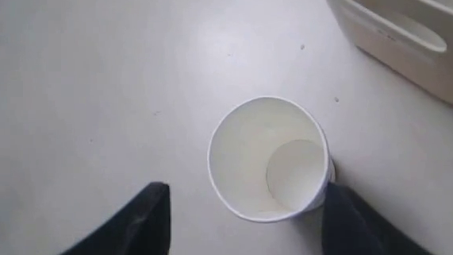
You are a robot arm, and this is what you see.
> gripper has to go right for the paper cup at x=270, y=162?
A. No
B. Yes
B. Yes
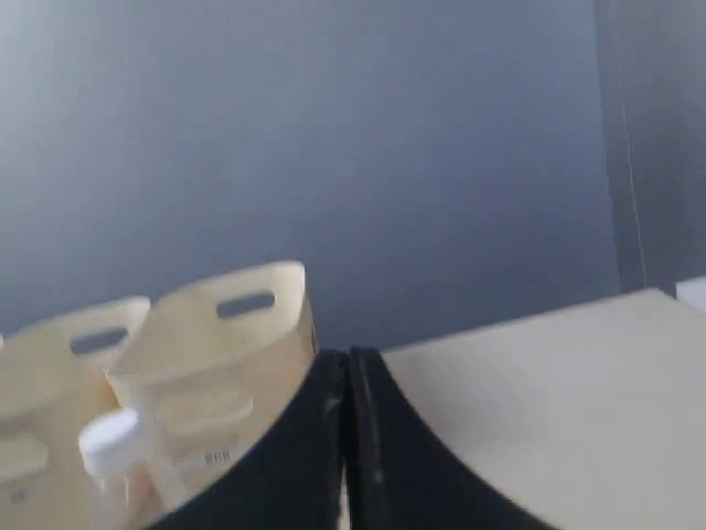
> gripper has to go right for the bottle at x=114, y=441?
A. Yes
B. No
B. No
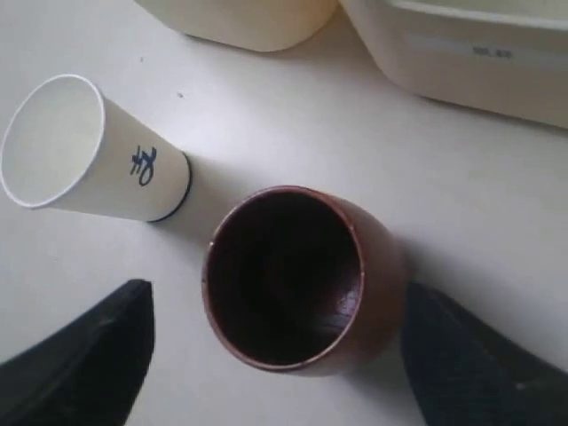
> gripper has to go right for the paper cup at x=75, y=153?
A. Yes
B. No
B. No
